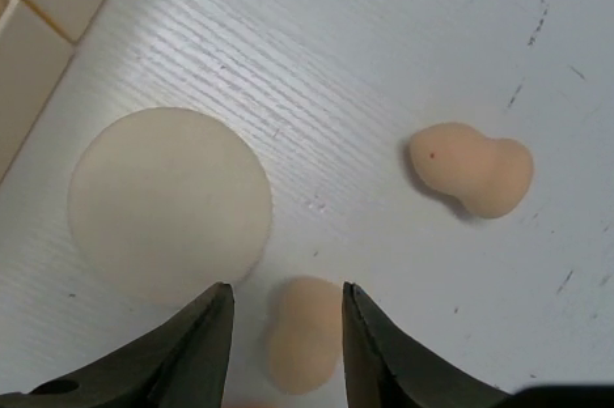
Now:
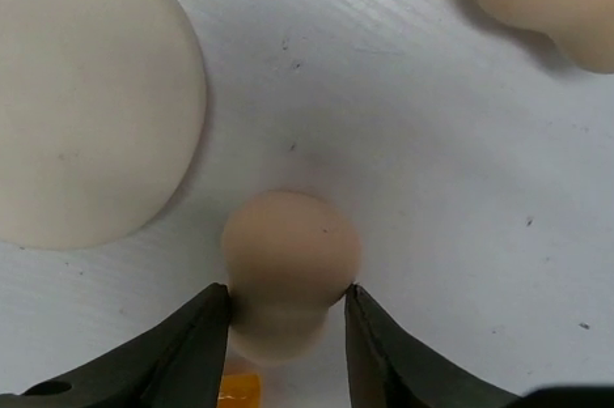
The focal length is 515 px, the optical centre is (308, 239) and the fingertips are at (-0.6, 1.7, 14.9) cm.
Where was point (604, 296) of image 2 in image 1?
[506, 365]
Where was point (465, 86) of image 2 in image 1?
[415, 225]
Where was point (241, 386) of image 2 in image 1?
out of view
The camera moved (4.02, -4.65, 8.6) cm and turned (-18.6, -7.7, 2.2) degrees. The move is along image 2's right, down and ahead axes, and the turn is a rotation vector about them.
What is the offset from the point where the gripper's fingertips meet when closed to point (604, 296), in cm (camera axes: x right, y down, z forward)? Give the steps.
Same point in image 1: (506, 365)
Lens distortion: small
Without the rotation = (506, 365) rotated by (18.6, 7.7, -2.2) degrees = (586, 188)
Disparity in y = 188 - 296 = -108 px
Pixels from centre = 188 - 239 = -51 px
Depth = (focal length * move down - pixels from centre * move ahead) / disparity = (515 * (-4.65) - (-51) * 8.6) / (-108) = (-2394.75 - (-438.6)) / (-108) = -1956.15 / (-108) = 18.1 cm
Right of the camera = (x - centre x) * depth / focal length = (604 - 308) * 18.1 / 515 = 10.4 cm
Down from the camera = (y - centre y) * depth / focal length = (296 - 239) * 18.1 / 515 = 2.0 cm
From the fingertips = (right, down, depth) - fingertips = (10.4, 2.0, 18.1) - (-0.6, 1.7, 14.9) = (11.0, 0.3, 3.2) cm
Would closing now pinch that exact spot? no
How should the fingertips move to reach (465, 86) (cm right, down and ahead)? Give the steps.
Same point in image 1: (415, 225)
Lens distortion: small
Without the rotation = (415, 225) rotated by (18.6, 7.7, -2.2) degrees = (496, 39)
Disparity in y = 39 - 86 = -47 px
Pixels from centre = 39 - 239 = -200 px
Depth = (focal length * move down - pixels from centre * move ahead) / disparity = (515 * (-4.65) - (-200) * 8.6) / (-47) = (-2394.75 - (-1720)) / (-47) = -674.75 / (-47) = 14.4 cm
Right of the camera = (x - centre x) * depth / focal length = (465 - 308) * 14.4 / 515 = 4.4 cm
Down from the camera = (y - centre y) * depth / focal length = (86 - 239) * 14.4 / 515 = -4.3 cm
From the fingertips = (right, down, depth) - fingertips = (4.4, -4.3, 14.4) - (-0.6, 1.7, 14.9) = (5.0, -6.0, -0.5) cm
Would closing now pinch that exact spot? no
